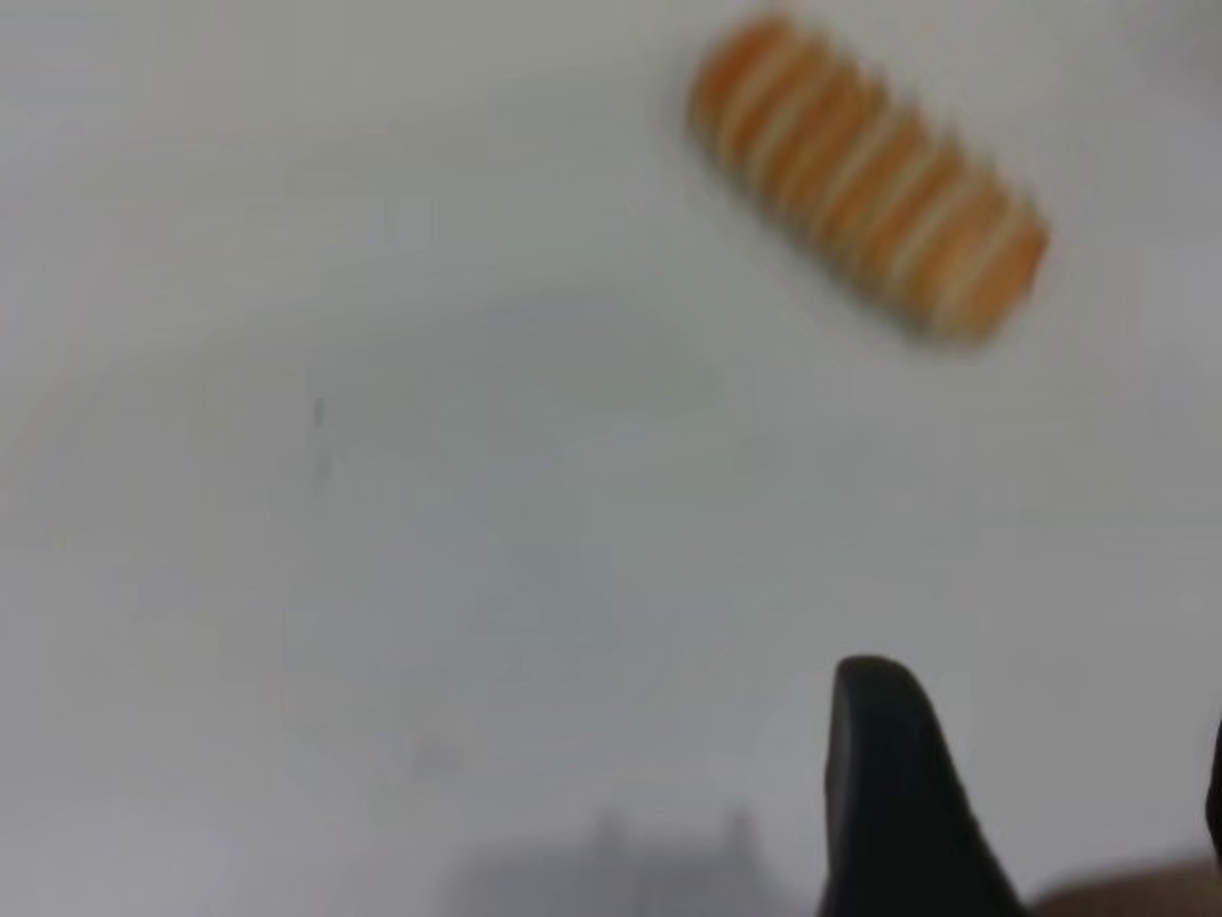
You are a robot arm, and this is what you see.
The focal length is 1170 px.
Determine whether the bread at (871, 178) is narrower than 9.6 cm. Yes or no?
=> Yes
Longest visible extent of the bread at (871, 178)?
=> My estimate is 135 mm.
